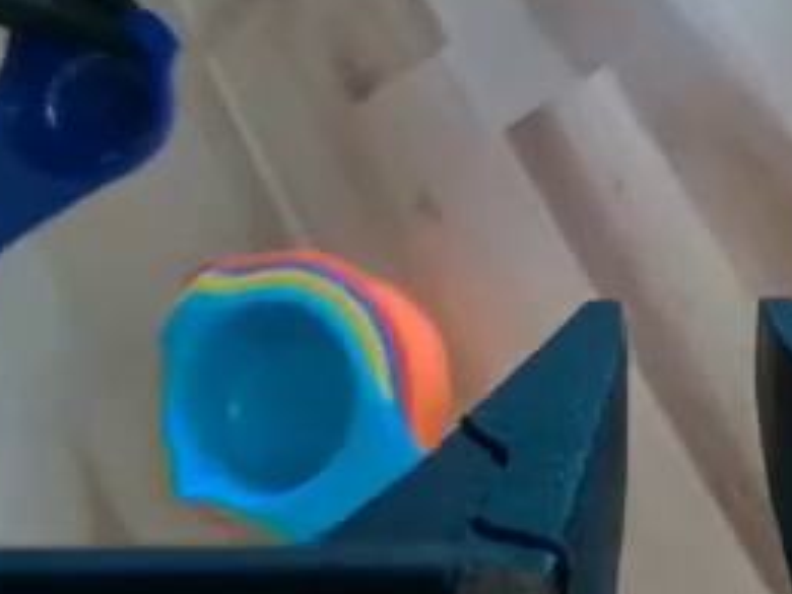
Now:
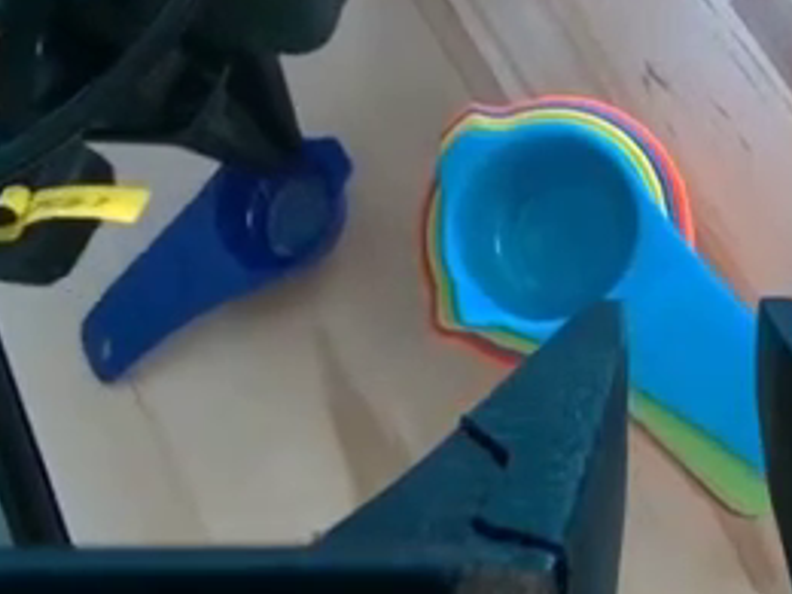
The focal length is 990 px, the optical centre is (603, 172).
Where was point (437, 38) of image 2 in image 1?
[216, 155]
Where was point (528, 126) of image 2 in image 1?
[258, 290]
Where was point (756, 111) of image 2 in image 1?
[525, 247]
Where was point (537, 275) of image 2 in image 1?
[268, 438]
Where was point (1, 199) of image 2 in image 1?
moved
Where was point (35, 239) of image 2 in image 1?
moved
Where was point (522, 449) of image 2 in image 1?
on the gripper
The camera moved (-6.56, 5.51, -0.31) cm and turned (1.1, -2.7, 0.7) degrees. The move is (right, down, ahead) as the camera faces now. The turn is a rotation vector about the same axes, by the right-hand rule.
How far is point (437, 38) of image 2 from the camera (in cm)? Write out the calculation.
Same point in image 1: (216, 155)
Lens distortion: small
With the camera's turn undone = (216, 155) rotated by (-1.1, 2.7, -0.7) degrees = (269, 179)
Parallax in x = 269 − 437 = -168 px
Pixels from centre = 269 − 603 = -334 px
Depth = (focal length × move right − pixels from centre × move ahead) / parallax = (990 × (-6.56) − (-334) × (-0.31)) / (-168) = (-6494.4 − 103.54) / (-168) = -6597.94 / (-168) = 39.3 cm
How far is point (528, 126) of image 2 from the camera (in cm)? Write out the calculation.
Same point in image 1: (258, 290)
Lens distortion: small
With the camera's turn undone = (258, 290) rotated by (-1.1, 2.7, -0.7) degrees = (310, 311)
Parallax in x = 310 − 528 = -218 px
Pixels from centre = 310 − 603 = -293 px
Depth = (focal length × move right − pixels from centre × move ahead) / parallax = (990 × (-6.56) − (-293) × (-0.31)) / (-218) = (-6494.4 − 90.83) / (-218) = -6585.23 / (-218) = 30.2 cm
